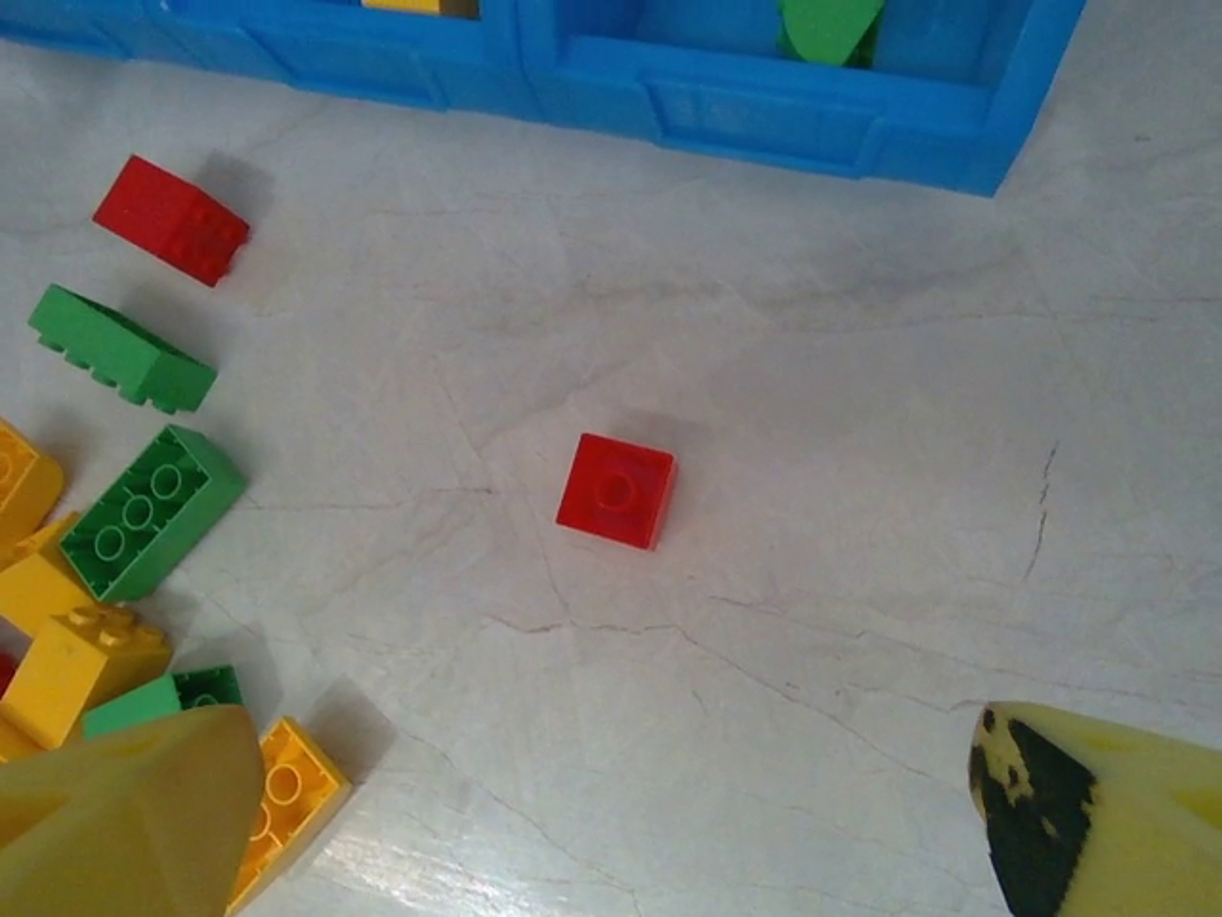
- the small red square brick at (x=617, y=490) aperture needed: 3.5 cm
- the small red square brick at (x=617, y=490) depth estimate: 24.5 cm
